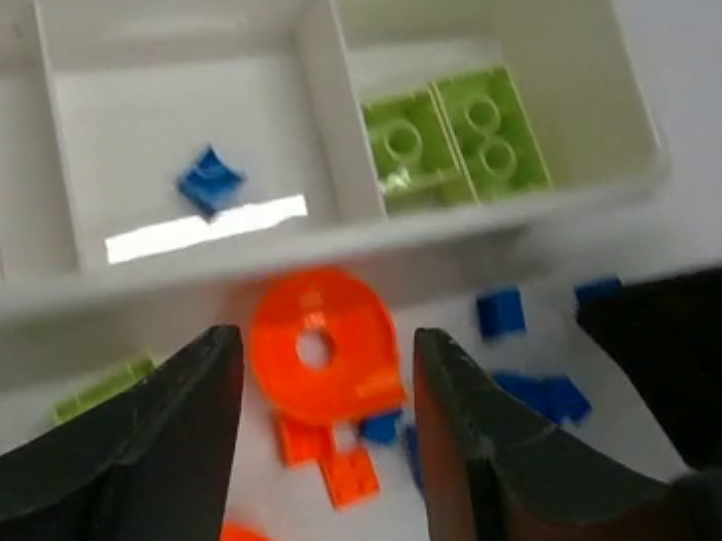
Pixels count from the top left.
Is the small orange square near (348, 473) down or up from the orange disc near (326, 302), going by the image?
down
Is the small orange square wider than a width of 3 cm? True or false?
false
